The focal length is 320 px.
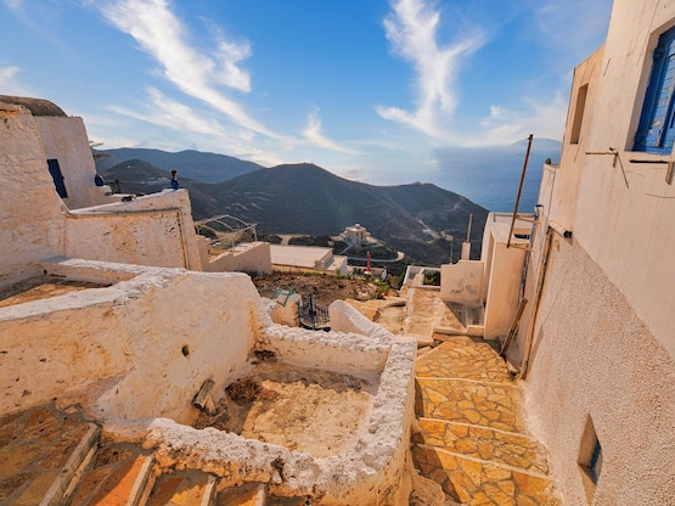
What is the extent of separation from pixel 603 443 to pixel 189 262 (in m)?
10.7

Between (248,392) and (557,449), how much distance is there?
504 centimetres

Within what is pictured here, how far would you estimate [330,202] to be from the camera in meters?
74.2

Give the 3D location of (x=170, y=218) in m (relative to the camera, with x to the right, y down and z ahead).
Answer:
(-4.97, -1.04, 9.96)

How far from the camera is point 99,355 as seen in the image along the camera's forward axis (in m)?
3.82

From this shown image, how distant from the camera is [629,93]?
12.8 ft

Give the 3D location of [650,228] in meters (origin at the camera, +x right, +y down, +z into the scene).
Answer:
(3.08, -0.25, 3.00)

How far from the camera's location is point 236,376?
18.9 ft

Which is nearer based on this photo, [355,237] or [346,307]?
[346,307]

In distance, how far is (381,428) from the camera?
156 inches

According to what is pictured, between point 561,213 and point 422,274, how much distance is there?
36.8 ft

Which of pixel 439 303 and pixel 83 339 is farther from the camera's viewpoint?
pixel 439 303

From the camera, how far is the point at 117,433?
137 inches

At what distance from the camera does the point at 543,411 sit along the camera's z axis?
5832 mm

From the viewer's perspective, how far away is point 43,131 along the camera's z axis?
11.3 meters

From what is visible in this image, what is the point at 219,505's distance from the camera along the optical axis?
3.18 meters

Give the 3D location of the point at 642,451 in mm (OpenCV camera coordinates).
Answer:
(2749, 1787, 2753)

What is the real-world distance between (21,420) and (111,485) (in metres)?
1.32

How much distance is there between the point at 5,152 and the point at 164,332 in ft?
15.4

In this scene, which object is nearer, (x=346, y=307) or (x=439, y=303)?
(x=346, y=307)

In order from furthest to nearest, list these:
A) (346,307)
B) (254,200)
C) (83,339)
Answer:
(254,200)
(346,307)
(83,339)

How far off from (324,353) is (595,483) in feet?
13.5

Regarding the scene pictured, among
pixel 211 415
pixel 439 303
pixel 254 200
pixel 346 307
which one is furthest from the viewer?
pixel 254 200
